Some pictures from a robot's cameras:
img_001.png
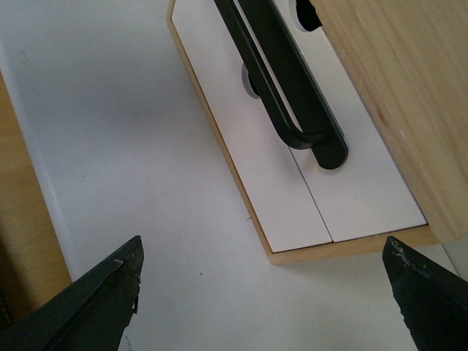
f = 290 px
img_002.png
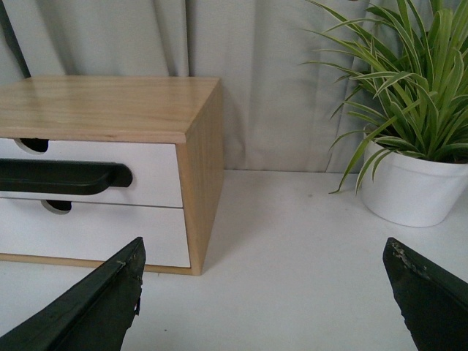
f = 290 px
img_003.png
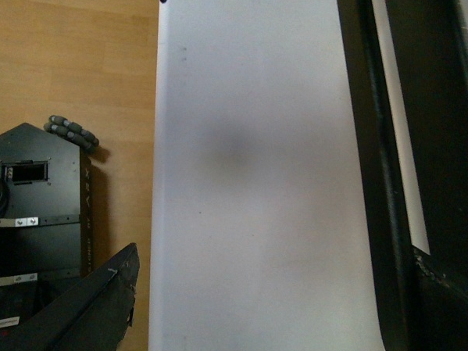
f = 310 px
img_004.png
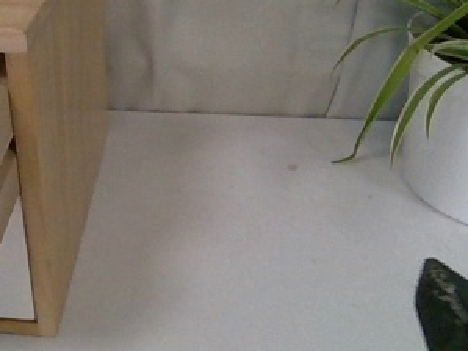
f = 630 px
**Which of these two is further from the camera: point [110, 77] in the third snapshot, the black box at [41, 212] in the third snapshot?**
My answer is point [110, 77] in the third snapshot.

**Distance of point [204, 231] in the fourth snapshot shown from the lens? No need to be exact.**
Looks like 495 mm.

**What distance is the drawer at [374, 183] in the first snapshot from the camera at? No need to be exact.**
186 mm.

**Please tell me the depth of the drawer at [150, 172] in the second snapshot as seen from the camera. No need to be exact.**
Somewhere near 310 mm.

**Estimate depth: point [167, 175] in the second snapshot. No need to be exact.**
Point [167, 175] in the second snapshot sits about 310 mm away.

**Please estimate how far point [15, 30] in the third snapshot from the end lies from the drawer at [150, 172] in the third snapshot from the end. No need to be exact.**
Looks like 421 mm.

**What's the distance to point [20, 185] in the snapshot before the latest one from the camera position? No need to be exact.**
The depth is 791 mm.

